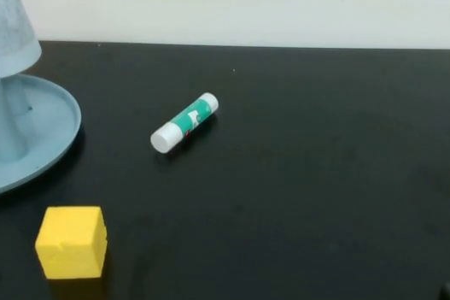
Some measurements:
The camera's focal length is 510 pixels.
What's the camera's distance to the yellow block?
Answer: 0.300 m
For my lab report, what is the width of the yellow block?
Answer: 0.043 m
